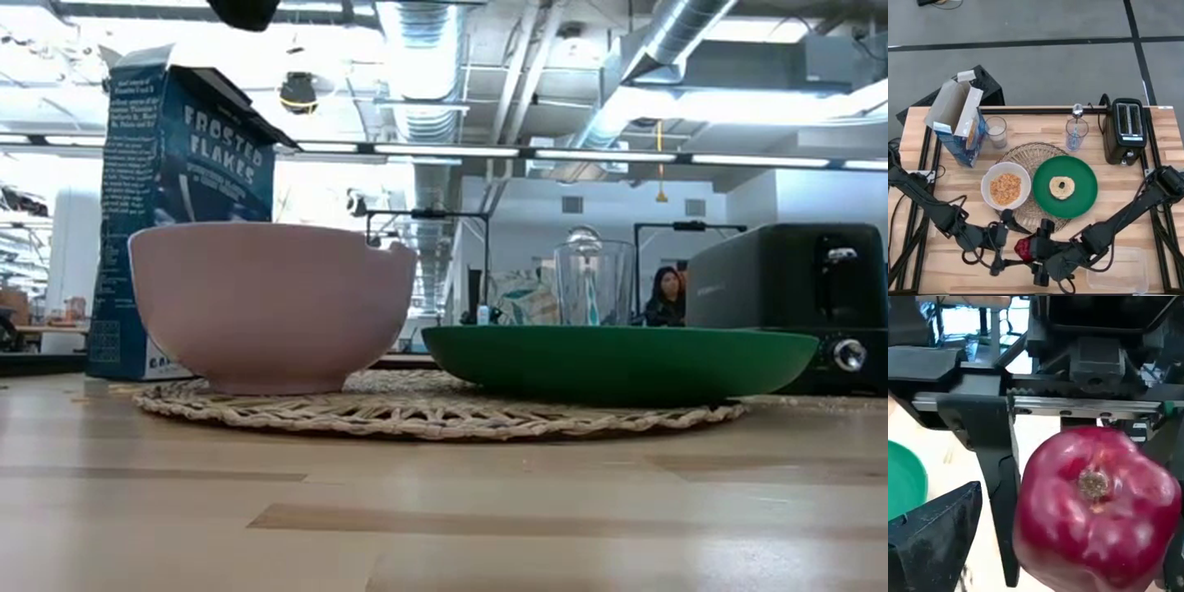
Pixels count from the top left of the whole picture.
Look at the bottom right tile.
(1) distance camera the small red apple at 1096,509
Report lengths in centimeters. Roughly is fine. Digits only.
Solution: 8
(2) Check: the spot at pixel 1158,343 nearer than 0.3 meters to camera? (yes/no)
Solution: Yes.
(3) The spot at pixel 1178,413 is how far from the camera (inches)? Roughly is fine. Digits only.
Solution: 4
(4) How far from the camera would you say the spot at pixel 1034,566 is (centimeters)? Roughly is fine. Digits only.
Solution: 9
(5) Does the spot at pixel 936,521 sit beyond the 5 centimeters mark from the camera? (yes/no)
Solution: Yes.
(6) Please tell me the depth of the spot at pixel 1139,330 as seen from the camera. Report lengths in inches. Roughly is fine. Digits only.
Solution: 4
